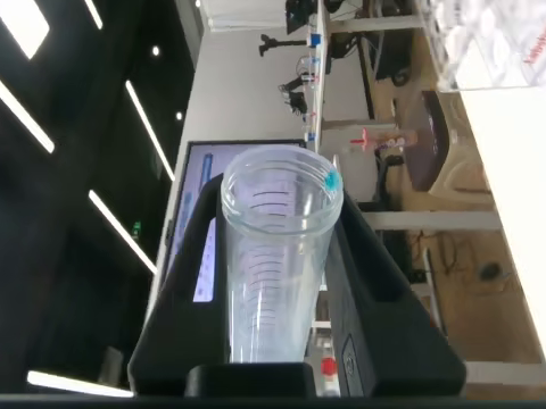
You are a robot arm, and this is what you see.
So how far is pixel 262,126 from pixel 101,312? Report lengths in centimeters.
288.2
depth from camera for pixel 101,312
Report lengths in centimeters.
421.7
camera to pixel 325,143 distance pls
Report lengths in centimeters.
389.1
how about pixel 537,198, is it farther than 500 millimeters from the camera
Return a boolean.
False
